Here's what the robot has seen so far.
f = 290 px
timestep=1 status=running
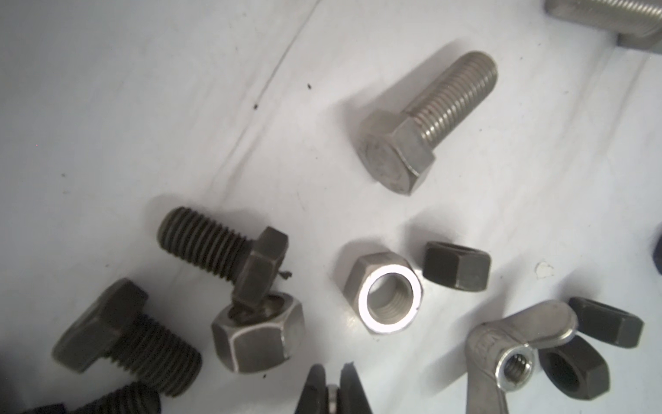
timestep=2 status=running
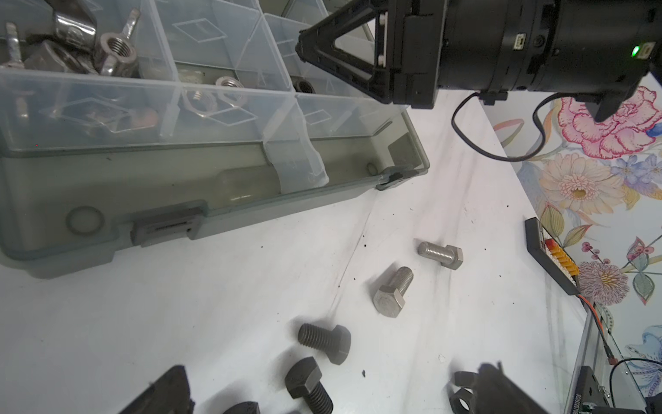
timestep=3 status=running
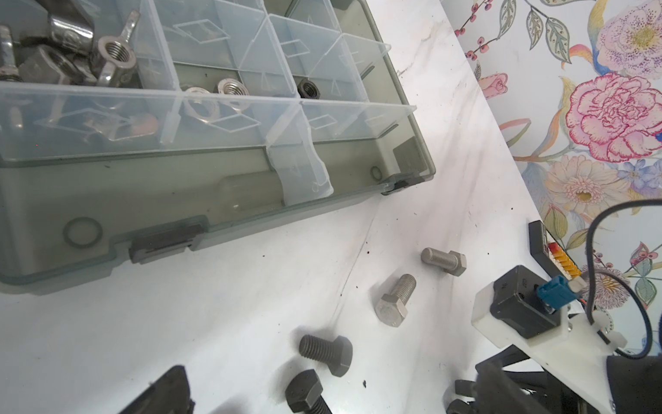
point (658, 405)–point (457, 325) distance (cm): 15
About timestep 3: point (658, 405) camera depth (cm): 17
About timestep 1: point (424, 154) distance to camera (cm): 8
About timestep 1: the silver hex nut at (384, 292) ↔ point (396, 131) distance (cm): 6
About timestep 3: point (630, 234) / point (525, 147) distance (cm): 24
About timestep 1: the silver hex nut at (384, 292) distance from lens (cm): 11
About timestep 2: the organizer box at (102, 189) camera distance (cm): 16
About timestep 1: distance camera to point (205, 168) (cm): 9
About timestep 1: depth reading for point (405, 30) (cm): 10
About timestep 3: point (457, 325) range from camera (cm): 31
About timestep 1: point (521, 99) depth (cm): 12
